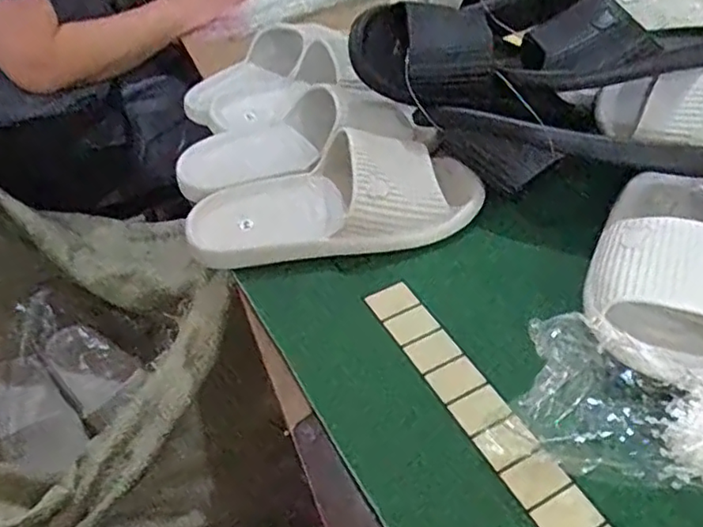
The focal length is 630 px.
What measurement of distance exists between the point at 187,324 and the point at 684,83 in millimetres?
544

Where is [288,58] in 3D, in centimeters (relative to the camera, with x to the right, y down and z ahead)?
(-9.0, -29.3, 91.1)

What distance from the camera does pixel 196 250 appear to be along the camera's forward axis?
0.55m

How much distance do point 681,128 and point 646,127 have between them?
0.136ft

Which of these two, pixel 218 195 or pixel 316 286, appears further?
pixel 218 195

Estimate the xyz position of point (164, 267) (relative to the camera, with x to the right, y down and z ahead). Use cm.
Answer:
(-26.0, 0.5, 88.3)

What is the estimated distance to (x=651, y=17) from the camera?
0.70 meters

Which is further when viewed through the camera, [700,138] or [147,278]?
[147,278]

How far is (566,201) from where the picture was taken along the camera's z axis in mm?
586

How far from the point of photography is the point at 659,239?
481 millimetres

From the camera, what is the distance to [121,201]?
42.41 inches

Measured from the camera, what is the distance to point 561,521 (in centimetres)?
39.3

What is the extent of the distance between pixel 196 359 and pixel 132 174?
0.52 m

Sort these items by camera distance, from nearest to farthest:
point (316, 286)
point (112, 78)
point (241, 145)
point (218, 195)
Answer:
point (316, 286)
point (218, 195)
point (241, 145)
point (112, 78)

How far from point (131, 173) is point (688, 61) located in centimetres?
80.7

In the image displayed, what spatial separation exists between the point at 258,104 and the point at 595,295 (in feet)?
1.52

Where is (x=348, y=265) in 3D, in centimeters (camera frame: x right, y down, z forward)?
(-0.3, 0.2, 56.4)

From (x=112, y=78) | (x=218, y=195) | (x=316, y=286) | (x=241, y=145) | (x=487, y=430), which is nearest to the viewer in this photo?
(x=487, y=430)

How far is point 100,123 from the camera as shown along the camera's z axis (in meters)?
1.10

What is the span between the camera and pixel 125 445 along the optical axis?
0.57m

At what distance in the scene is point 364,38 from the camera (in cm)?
63.8

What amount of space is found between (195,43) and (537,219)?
70.6 centimetres

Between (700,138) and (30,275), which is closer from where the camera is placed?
(700,138)
